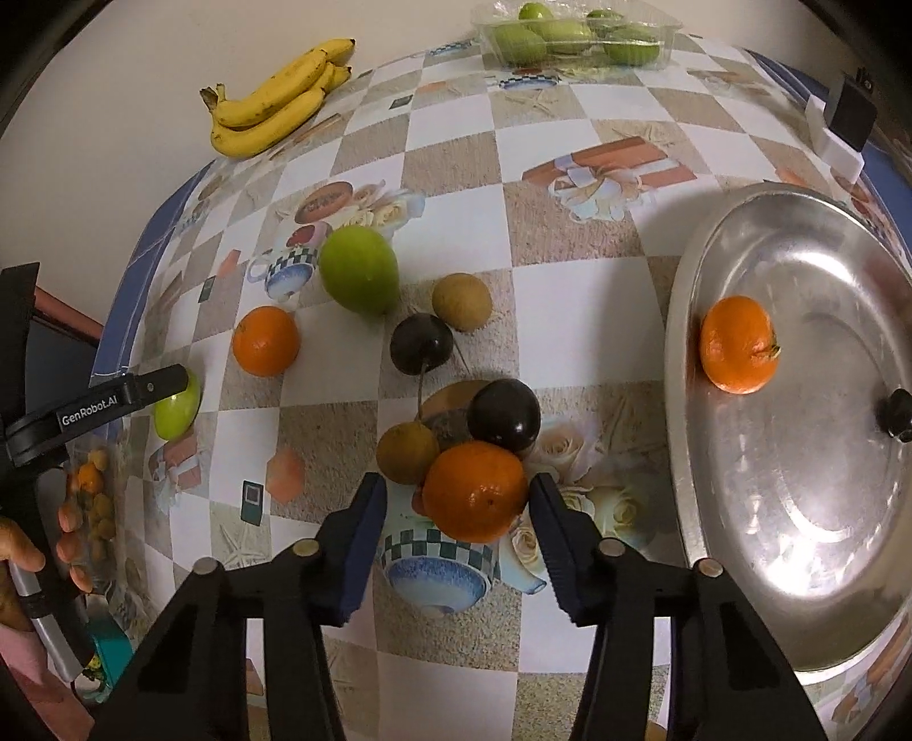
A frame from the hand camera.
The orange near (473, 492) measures 3 cm across.
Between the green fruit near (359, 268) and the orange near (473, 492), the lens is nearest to the orange.
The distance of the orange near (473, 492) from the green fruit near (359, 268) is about 11 cm.
